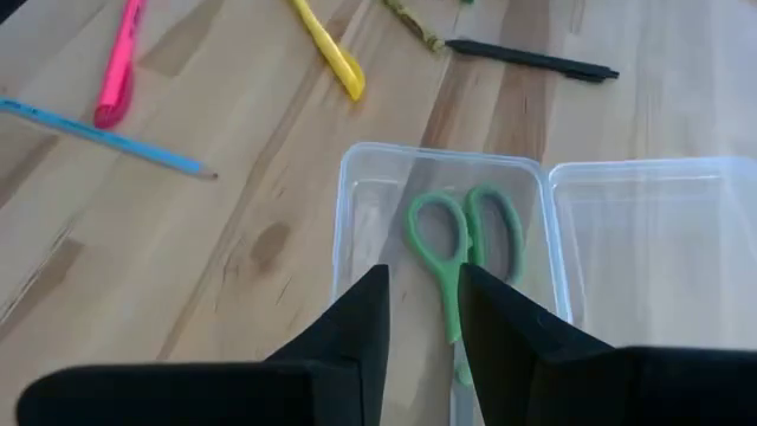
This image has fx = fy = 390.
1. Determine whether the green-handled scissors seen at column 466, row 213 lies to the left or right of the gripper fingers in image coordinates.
Right
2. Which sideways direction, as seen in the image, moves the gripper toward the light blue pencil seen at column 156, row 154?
Left
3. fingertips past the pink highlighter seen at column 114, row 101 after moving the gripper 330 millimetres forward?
Yes
